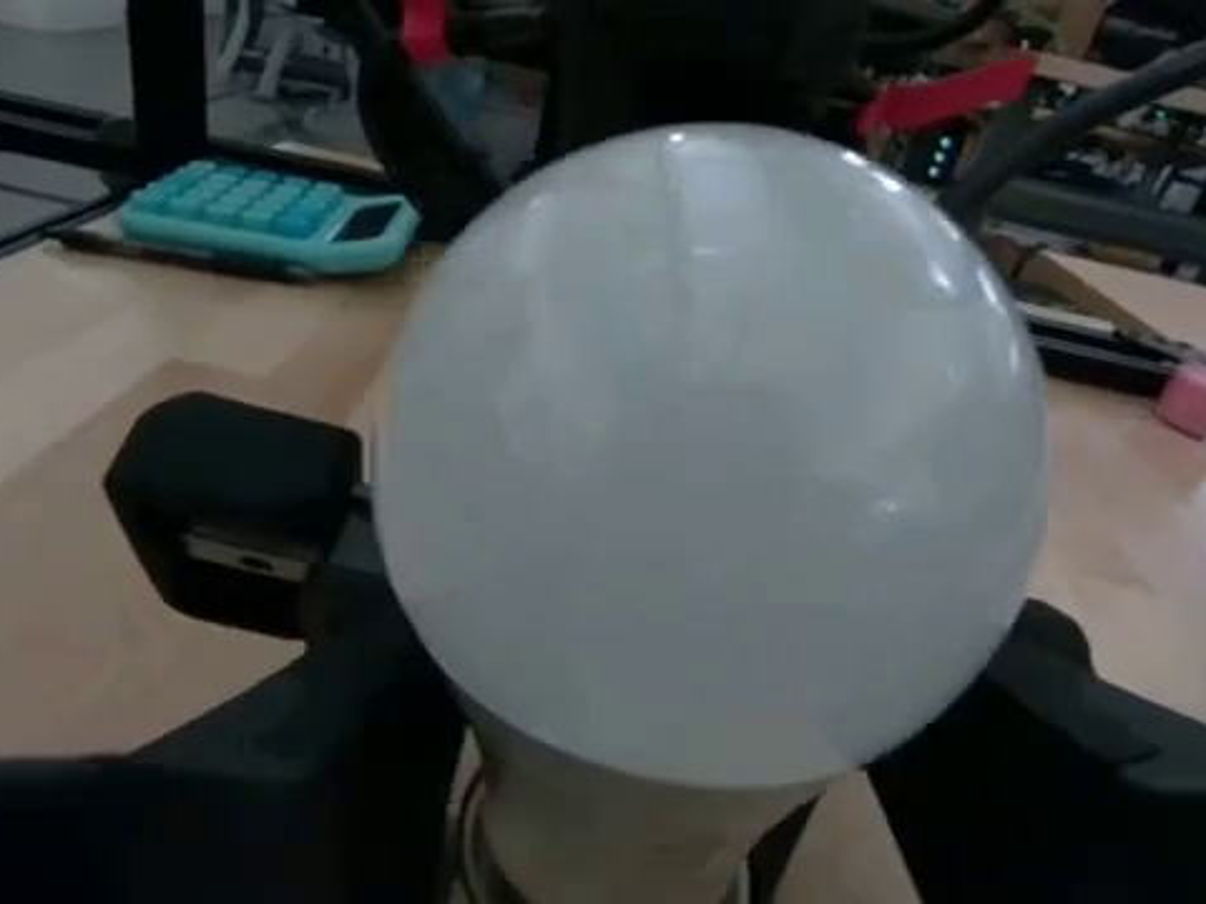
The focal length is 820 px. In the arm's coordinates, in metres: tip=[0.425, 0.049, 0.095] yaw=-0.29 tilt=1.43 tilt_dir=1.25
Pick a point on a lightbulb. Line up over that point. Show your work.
Lightbulb: pixel (717, 453)
Going straight down, the gripper lands: below the picture
Error right in the picture: about -0.008 m
Error up in the picture: about -0.038 m (measured in the arm's xy plane; from this camera angle, the point appears above the landing spot)
Picture right, in the arm's axes = (cos(yaw), sin(yaw)) = (cos(-0.29), sin(-0.29)) = (0.958, -0.286)
Picture up, in the arm's axes = (-sin(yaw), cos(yaw)) = (0.286, 0.958)
Move = error right * picture right + error up * picture up = -0.008 * (0.958, -0.286) + (-0.038) * (0.286, 0.958) = (-0.019, -0.034) m
New position = tip + move = (0.425, 0.049) + (-0.019, -0.034) = (0.406, 0.015) m
Length of the move = sqrt((-0.019)^2 + (-0.034)^2) = 0.039 m
Lined up to begin with (within 0.02 m)? 0.039 >= 0.02, so no
